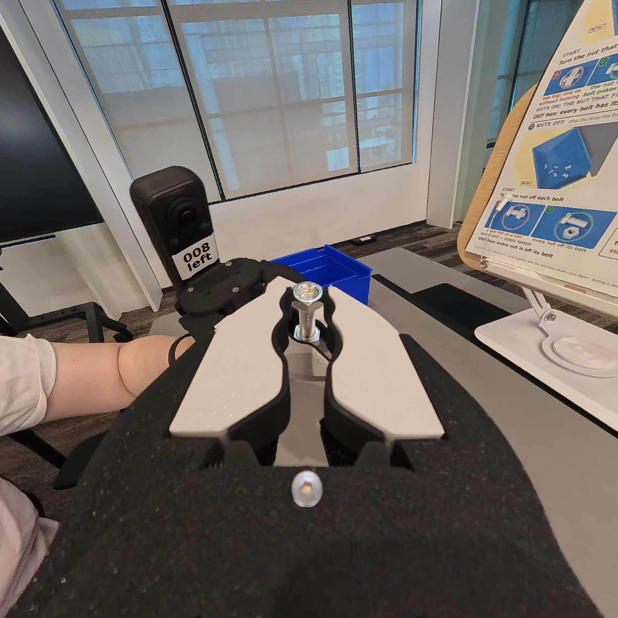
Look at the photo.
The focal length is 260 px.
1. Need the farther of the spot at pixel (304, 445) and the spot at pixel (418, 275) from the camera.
The spot at pixel (418, 275).
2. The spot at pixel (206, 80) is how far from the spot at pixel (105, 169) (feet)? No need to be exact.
Approximately 4 feet.
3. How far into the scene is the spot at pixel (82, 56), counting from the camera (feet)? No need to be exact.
Approximately 6 feet.
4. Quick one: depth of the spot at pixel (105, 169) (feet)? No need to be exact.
Approximately 7 feet.
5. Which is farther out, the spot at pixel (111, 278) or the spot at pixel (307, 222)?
The spot at pixel (307, 222).
